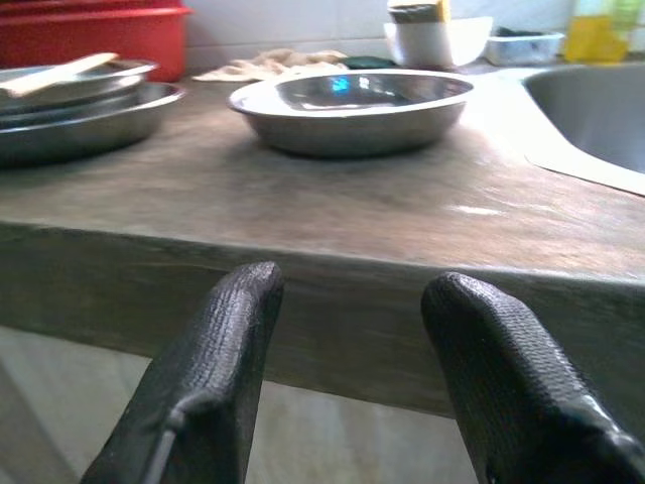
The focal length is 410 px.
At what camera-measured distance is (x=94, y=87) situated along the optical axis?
0.833 feet

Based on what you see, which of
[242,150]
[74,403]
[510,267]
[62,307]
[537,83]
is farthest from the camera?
[537,83]

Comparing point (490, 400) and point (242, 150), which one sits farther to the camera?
point (242, 150)

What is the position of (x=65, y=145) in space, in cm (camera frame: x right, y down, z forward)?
(-17.0, -6.1, 26.0)

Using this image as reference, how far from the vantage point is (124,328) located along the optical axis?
0.676 feet

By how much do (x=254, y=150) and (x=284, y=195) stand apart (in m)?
0.083

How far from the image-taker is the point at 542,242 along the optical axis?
0.148 metres

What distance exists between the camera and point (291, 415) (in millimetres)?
245

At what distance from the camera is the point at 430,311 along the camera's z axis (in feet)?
0.344

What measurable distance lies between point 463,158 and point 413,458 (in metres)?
0.174

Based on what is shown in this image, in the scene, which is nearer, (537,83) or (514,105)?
(514,105)

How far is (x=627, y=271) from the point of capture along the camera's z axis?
0.425ft

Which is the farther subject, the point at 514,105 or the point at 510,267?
the point at 514,105

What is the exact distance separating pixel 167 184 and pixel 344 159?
0.331ft

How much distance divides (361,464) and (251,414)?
21.2cm

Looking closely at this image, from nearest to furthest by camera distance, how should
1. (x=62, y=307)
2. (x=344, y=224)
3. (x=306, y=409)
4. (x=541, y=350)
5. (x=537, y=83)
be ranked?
(x=541, y=350) → (x=344, y=224) → (x=62, y=307) → (x=306, y=409) → (x=537, y=83)

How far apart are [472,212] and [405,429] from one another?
126 mm

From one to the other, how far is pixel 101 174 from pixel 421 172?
0.191m

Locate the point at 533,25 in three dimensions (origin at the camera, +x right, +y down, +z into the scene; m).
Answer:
(0.286, -0.301, 0.567)

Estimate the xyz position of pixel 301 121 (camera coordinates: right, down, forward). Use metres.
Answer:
(-0.014, -0.064, 0.217)

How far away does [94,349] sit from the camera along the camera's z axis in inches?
10.68

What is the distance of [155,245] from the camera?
0.566 feet

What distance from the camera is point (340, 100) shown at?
1.072 ft
